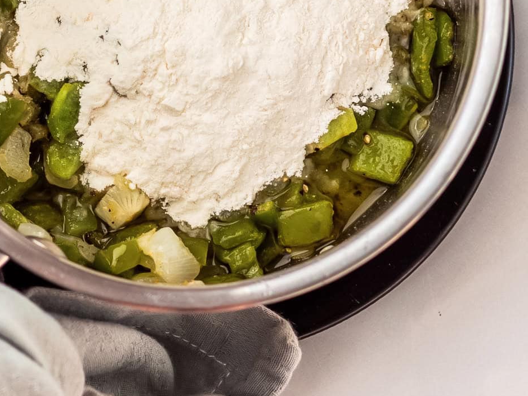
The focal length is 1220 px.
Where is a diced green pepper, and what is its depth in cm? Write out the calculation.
Location: (424, 51)
Edge pixels: (426, 7), (426, 99)
Size in the image = 99 - 7 = 92 px
True size ~ 3.1 cm
Depth = focal length * true size / size in the image = 1220 * 3.1 / 92 = 41.1 cm
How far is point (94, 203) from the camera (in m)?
0.409
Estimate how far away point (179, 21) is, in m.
0.391
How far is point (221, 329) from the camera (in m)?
0.406
